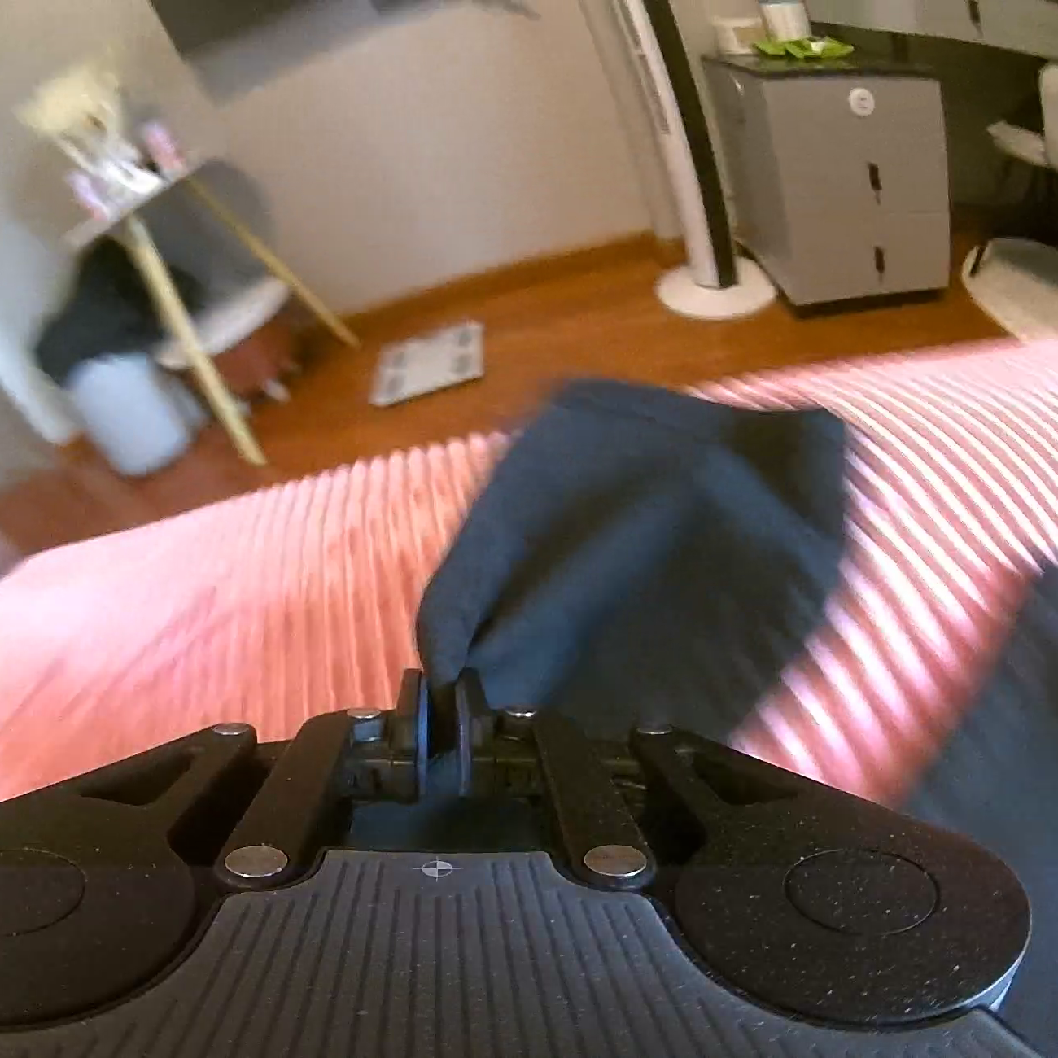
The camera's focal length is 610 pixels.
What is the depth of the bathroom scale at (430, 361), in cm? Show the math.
Physical span ≈ 29.8 cm
Edges: (372, 380), (483, 346)
Span in the image = √((483 - 372)² + (380 - 346)²) = 116 px
Distance = focal length · physical span / span in the image = 610 · 29.8 / 116 = 156.7 cm
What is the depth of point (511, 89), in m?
1.213
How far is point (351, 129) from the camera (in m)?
1.315
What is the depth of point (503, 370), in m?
1.347
